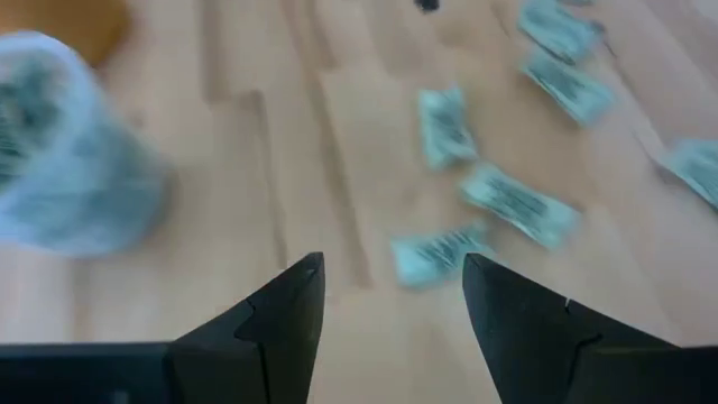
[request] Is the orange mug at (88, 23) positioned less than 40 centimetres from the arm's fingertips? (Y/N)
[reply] Y
